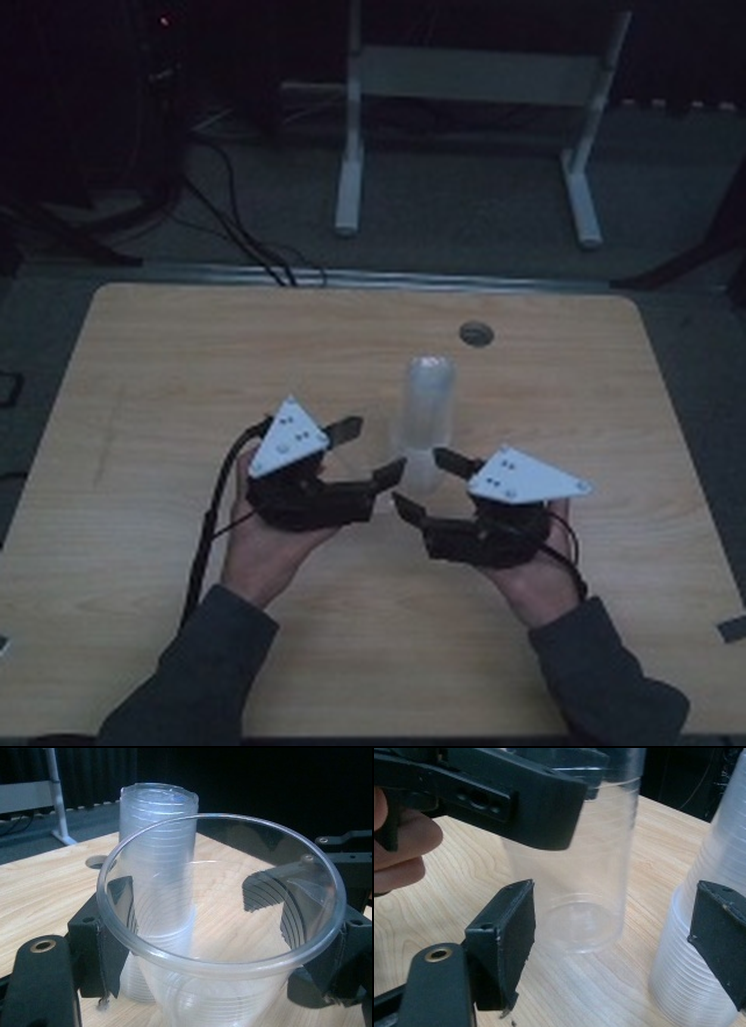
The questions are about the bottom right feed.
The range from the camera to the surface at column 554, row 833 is 3 in.
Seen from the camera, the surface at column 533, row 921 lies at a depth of 5 in.
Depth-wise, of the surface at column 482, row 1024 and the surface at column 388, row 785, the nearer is the surface at column 388, row 785.
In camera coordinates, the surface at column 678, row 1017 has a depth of 8 in.
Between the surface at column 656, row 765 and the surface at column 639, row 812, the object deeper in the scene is the surface at column 656, row 765.
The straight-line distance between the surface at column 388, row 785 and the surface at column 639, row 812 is 19 in.
